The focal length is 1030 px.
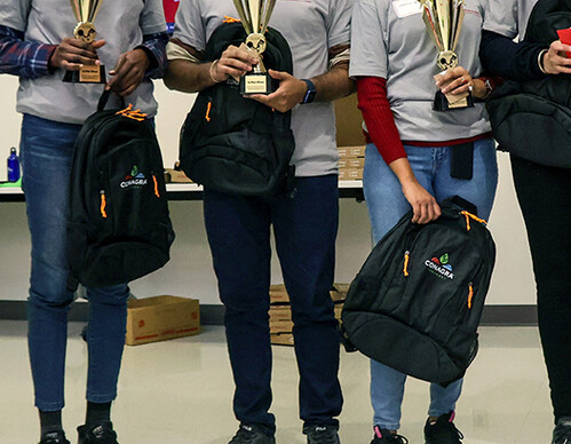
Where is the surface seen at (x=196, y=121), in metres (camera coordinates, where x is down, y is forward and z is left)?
(-0.27, 2.76, 0.24)

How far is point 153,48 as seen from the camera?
2851mm

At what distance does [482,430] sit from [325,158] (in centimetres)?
106

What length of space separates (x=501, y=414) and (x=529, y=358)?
969mm

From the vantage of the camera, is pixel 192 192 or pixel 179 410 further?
pixel 192 192

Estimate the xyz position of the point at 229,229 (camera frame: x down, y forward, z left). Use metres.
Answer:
(0.02, 2.78, 0.15)

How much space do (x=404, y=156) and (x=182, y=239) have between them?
320 centimetres

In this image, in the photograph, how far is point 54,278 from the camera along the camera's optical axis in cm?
279

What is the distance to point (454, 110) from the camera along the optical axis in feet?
8.76

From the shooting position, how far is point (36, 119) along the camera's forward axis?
278 centimetres

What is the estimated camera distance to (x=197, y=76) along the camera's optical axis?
2.75m

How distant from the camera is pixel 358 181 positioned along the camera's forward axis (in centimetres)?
469

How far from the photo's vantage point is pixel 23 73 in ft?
8.96

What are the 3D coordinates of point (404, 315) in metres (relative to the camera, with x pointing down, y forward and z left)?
(0.22, 2.51, -0.29)

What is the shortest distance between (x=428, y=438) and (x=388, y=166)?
31.5 inches

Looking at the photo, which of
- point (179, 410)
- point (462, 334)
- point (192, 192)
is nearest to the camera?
point (462, 334)

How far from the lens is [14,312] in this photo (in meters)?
6.02

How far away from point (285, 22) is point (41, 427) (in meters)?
1.27

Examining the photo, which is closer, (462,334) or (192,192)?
(462,334)

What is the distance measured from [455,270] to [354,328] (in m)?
0.29

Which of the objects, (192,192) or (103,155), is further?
(192,192)

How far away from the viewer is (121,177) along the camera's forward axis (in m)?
2.69

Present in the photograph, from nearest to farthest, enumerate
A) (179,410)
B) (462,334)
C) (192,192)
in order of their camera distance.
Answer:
(462,334), (179,410), (192,192)
